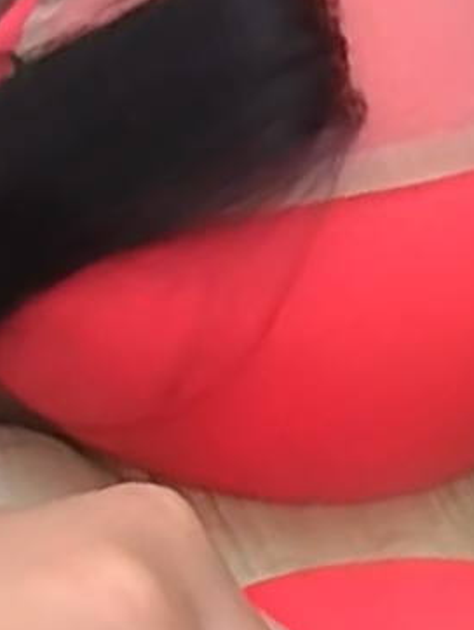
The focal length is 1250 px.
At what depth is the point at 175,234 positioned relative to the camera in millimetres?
282

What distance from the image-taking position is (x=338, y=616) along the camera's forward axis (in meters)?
0.277

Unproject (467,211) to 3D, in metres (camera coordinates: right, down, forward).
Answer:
(0.051, -0.023, 0.289)

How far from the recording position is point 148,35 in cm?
28.2

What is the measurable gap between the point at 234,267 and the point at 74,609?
123 millimetres

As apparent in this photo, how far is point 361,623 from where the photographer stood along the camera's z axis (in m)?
0.276

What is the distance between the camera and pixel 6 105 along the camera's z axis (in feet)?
0.976

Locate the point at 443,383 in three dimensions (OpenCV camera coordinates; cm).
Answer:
(5.2, 1.8, 32.1)

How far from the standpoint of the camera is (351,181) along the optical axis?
0.913 feet

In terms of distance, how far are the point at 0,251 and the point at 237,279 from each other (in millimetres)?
60

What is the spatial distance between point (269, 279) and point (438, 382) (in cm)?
6.1

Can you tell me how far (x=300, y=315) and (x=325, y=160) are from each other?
0.037 meters

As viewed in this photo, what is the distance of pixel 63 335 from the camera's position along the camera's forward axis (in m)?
0.305

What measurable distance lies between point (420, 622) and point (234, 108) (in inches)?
4.70

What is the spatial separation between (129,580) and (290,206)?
123mm

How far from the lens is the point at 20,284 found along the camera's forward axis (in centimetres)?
30.4

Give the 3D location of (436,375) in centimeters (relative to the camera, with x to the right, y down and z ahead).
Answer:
(4.9, 1.5, 31.7)

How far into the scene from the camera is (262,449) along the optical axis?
323 mm
